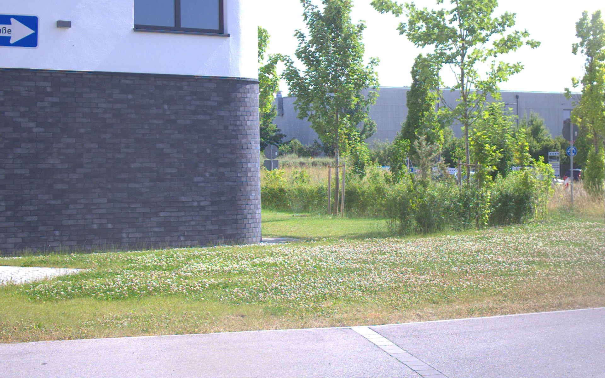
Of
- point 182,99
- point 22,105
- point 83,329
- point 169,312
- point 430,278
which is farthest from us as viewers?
point 182,99

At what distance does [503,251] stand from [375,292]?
4.11 metres

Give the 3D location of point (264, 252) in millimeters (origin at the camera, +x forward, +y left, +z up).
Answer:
(16769, 563, -1034)

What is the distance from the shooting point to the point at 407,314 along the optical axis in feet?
34.1

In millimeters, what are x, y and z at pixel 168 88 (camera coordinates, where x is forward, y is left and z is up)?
(17904, 2185, 1598)

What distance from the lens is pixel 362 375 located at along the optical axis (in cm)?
772

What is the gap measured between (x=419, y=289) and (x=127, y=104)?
25.0ft

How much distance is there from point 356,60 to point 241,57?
9.73 m

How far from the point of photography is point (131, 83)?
17544 mm

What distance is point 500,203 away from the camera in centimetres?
2081

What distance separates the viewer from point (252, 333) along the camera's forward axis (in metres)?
9.48

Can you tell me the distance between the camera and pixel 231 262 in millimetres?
14789

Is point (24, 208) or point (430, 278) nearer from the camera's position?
point (430, 278)

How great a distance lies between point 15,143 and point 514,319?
30.7 feet

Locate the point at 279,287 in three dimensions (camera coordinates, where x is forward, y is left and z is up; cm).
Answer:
(1174, 23, -110)

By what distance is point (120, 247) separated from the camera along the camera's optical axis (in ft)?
56.9

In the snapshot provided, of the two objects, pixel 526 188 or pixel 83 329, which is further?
pixel 526 188

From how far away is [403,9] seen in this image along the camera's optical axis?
73.0ft

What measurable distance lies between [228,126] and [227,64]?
1.06m

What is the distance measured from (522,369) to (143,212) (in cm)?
1071

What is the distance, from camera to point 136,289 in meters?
12.0

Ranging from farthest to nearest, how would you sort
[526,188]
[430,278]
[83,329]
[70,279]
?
[526,188]
[70,279]
[430,278]
[83,329]

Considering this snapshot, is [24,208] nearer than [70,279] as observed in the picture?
No
